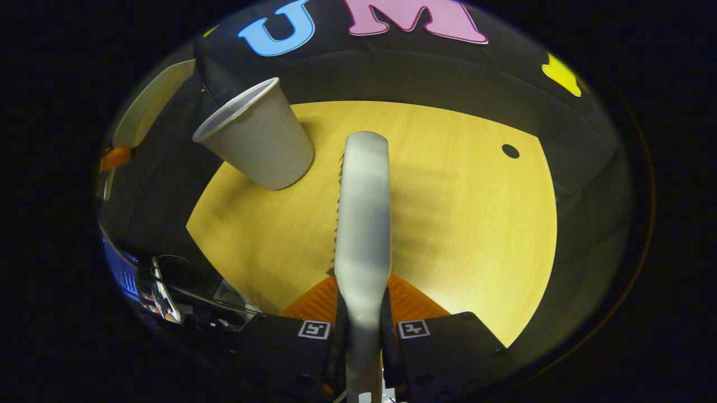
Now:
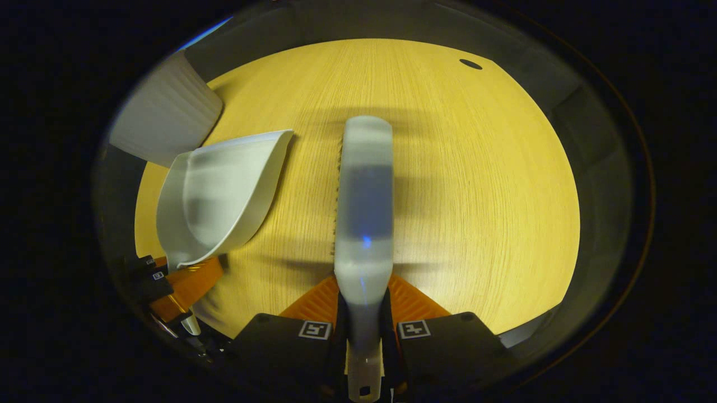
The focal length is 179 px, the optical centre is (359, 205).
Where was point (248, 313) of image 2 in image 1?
[306, 284]
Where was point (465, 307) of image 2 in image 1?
[449, 310]
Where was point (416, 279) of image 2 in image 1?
[425, 282]
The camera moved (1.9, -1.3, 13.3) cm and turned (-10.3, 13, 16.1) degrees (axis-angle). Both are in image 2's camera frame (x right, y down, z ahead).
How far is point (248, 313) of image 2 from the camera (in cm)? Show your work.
Same point in image 1: (306, 284)
Lens distortion: too large to triangulate
Estimated depth ≈ 15.0 cm
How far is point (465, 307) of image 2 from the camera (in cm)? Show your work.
Same point in image 1: (449, 310)
Lens distortion: too large to triangulate
Estimated depth ≈ 13.2 cm
